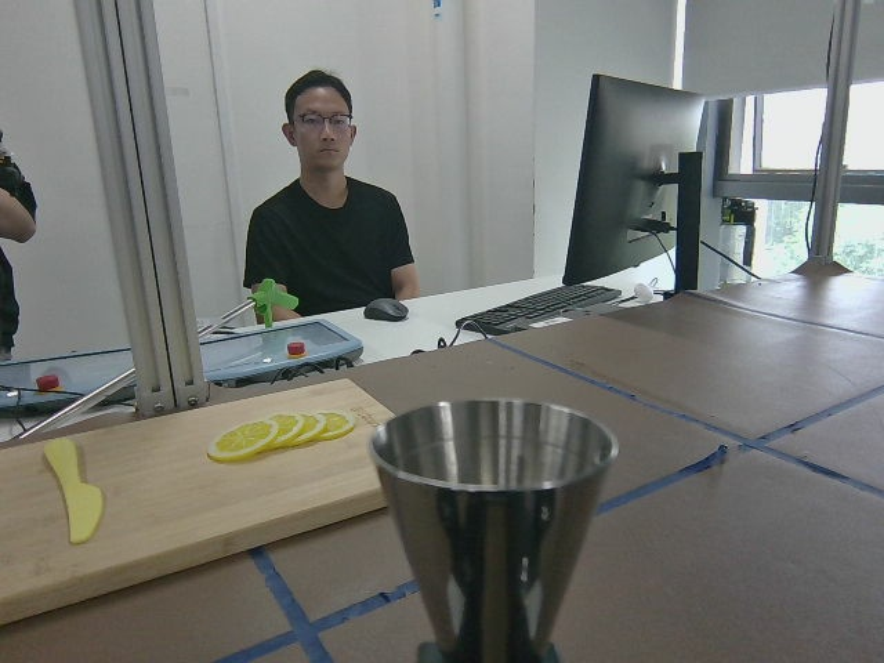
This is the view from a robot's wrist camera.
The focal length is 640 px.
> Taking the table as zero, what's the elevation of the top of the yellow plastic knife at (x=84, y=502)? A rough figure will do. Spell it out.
three centimetres
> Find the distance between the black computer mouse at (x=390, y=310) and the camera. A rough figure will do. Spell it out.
one hundred forty centimetres
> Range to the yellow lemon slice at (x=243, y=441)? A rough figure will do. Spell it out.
fifty-three centimetres
